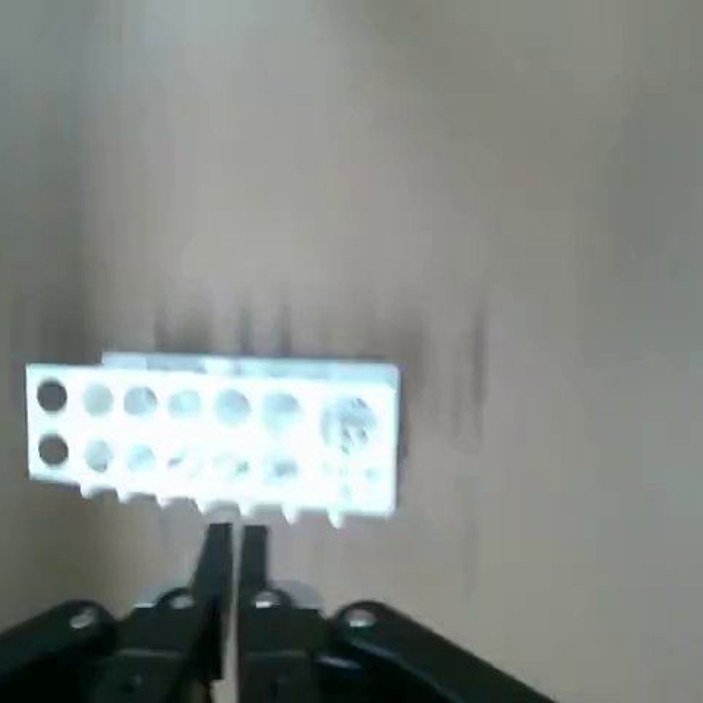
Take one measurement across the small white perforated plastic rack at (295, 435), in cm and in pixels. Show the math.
Actual size ≈ 22.0 cm
Opposite edges: (28, 430), (397, 445)
Size in pixels = √((397 - 28)² + (445 - 430)²) = 369 px
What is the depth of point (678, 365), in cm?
34.0
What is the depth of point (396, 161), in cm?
37.2
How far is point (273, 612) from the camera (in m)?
0.104
